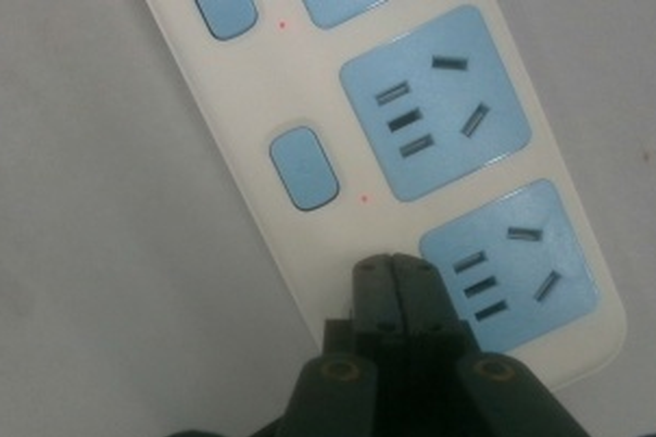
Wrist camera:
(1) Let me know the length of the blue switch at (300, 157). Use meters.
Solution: 0.018 metres
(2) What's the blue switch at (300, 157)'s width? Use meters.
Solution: 0.011 metres
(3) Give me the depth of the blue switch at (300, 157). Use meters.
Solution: 0.107 metres
